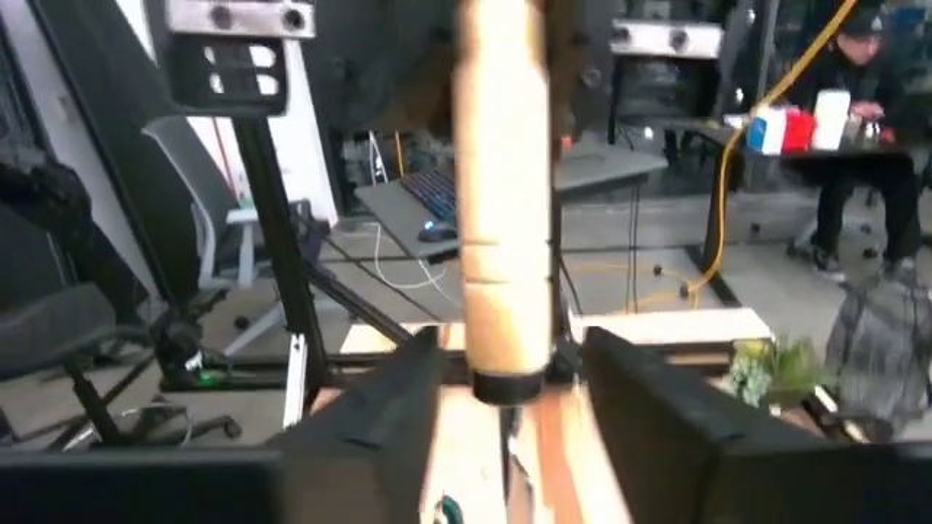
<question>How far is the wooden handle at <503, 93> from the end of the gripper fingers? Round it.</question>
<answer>0.06 metres</answer>
